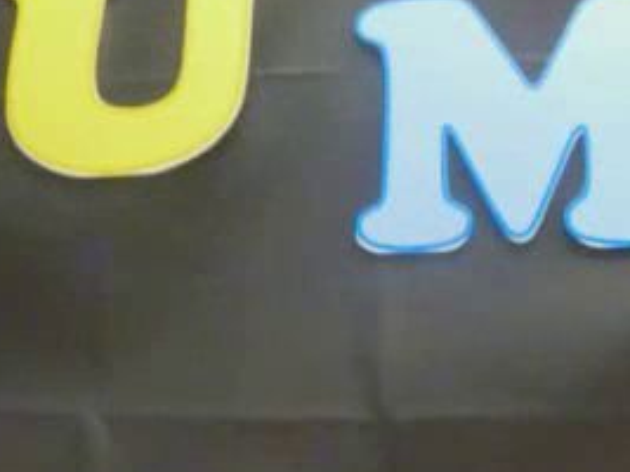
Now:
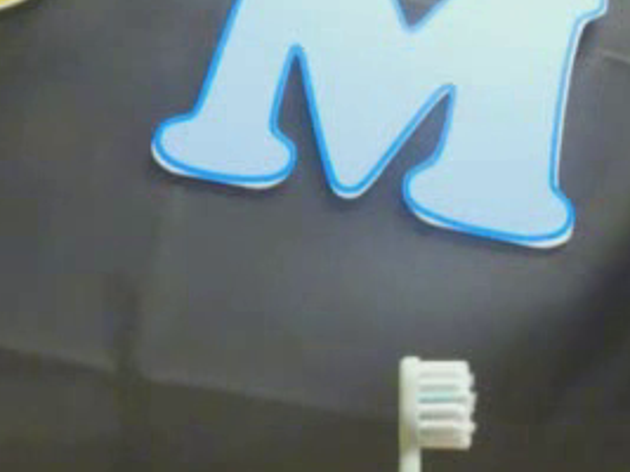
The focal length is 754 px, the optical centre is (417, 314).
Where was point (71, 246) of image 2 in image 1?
[315, 325]
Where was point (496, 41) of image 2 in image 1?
[608, 76]
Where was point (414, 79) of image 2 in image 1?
[549, 128]
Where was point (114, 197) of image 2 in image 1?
[336, 282]
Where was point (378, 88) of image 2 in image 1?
[522, 143]
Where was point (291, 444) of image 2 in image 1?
[524, 450]
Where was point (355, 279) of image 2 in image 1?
[544, 306]
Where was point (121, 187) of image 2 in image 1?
[340, 273]
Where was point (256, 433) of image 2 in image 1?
[500, 444]
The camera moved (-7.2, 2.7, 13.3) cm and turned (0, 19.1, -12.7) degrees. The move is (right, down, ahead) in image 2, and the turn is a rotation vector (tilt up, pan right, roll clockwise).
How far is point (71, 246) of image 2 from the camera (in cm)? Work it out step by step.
Same point in image 1: (315, 325)
Lens distortion: too large to triangulate
Estimated depth ≈ 61.6 cm
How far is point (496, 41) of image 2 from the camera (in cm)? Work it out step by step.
Same point in image 1: (608, 76)
Lens distortion: too large to triangulate
Estimated depth ≈ 72.8 cm
